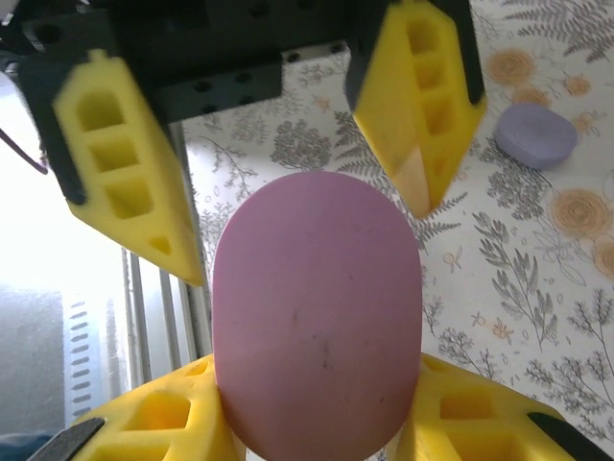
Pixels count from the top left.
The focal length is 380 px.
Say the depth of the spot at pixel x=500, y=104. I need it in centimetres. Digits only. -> 33.0
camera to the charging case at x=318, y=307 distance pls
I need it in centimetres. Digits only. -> 6.8
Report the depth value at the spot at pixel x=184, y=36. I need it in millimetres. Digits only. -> 114
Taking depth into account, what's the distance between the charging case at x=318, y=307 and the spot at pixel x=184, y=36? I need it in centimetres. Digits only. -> 9.5
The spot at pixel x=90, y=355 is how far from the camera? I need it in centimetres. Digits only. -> 34.6
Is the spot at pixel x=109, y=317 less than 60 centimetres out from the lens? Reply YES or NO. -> YES
